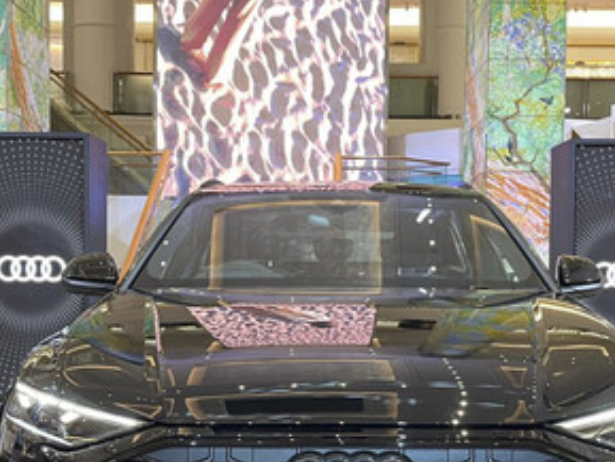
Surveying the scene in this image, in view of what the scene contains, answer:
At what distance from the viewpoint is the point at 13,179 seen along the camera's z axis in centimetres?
726

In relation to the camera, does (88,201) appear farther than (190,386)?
Yes

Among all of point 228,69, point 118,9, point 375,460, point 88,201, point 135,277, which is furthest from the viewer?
point 118,9

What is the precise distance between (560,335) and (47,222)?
5.32 metres

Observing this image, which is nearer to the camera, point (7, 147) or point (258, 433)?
point (258, 433)

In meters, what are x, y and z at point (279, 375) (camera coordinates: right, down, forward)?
(-0.05, 0.29, 2.16)

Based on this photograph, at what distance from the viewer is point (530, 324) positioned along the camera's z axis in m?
2.56

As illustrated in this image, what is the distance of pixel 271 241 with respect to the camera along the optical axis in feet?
10.8

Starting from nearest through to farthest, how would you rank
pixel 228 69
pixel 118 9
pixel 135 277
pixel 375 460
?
pixel 375 460 < pixel 135 277 < pixel 228 69 < pixel 118 9

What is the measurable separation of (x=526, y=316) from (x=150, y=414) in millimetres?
1026

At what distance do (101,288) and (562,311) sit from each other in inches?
50.6

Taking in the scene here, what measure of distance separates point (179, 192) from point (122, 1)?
31.2 ft

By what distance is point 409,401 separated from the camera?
2.07 meters

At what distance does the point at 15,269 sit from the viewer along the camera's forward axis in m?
7.30

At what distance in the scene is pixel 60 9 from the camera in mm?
24628

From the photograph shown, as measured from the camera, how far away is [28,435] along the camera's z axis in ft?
7.11

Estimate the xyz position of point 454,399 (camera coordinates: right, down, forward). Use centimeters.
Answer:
(28, 32, 209)

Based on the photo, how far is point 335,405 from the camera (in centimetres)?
206

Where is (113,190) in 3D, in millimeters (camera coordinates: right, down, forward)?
(-2185, -450, 12506)

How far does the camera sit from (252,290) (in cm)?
300

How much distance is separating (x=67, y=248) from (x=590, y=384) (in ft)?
18.1

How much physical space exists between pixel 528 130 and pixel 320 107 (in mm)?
2636

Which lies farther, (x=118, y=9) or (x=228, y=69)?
(x=118, y=9)
